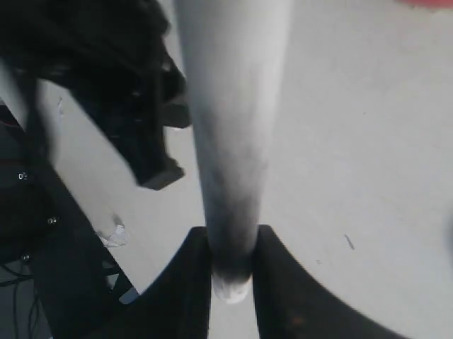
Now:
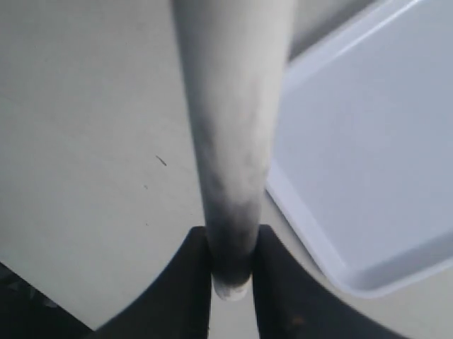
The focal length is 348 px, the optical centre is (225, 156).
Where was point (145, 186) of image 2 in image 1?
[318, 260]
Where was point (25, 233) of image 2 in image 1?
[158, 251]
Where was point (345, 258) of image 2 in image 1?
out of view
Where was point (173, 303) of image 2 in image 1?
on the gripper
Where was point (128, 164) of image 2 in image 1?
[305, 229]
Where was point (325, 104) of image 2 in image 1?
out of view
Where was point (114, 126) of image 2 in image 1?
[302, 183]
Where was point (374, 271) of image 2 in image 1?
out of view
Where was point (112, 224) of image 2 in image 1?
hidden
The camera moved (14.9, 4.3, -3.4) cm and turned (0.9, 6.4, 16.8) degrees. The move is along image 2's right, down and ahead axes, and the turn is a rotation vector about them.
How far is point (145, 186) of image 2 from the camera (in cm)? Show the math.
Match in image 1: (318, 260)
Lens distortion: small
With the camera's turn undone = (318, 260) rotated by (-0.9, -6.4, -16.8) degrees = (304, 238)
Disparity in x = 304 - 145 = 159 px
Pixels from centre = 304 - 225 = 79 px
Depth = (focal length * move right - pixels from centre * move ahead) / disparity = (348 * 14.9 - 79 * (-3.4)) / 159 = (5185.2 - (-268.6)) / 159 = 5453.8 / 159 = 34.3 cm
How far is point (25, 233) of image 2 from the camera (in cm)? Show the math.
Match in image 1: (158, 251)
Lens distortion: small
With the camera's turn undone = (158, 251) rotated by (-0.9, -6.4, -16.8) degrees = (149, 281)
Disparity in x = 149 - 25 = 124 px
Pixels from centre = 149 - 225 = -76 px
Depth = (focal length * move right - pixels from centre * move ahead) / disparity = (348 * 14.9 - (-76) * (-3.4)) / 124 = (5185.2 - 258.4) / 124 = 4926.8 / 124 = 39.7 cm
